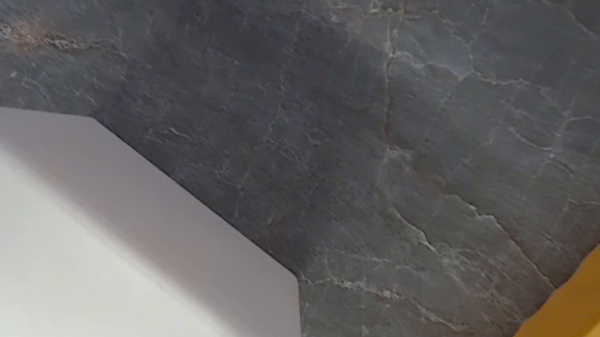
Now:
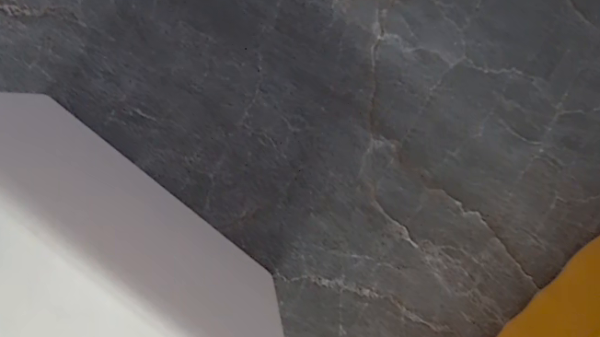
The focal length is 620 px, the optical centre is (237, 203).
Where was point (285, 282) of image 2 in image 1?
[310, 284]
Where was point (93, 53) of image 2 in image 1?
[132, 80]
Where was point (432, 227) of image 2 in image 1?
[448, 231]
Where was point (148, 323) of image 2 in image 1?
[170, 295]
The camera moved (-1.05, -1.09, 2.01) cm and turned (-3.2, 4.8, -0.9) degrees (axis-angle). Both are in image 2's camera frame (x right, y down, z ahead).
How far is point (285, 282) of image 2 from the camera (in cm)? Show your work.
Match in image 1: (310, 284)
Lens distortion: small
Corrected for the turn = (310, 284) rotated by (3.2, -4.8, 0.9) degrees = (256, 249)
Shift in y = 249 - 282 = -33 px
Pixels from centre = 249 - 203 = 46 px
Depth = (focal length * move down - pixels from centre * move ahead) / shift = (620 * (-1.09) - 46 * 2.01) / (-33) = (-675.8 - 92.46) / (-33) = -768.26 / (-33) = 23.3 cm
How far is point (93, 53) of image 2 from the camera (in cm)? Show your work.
Match in image 1: (132, 80)
Lens distortion: small, but non-square pixels can throw off triangulation
Depth ≈ 22.5 cm
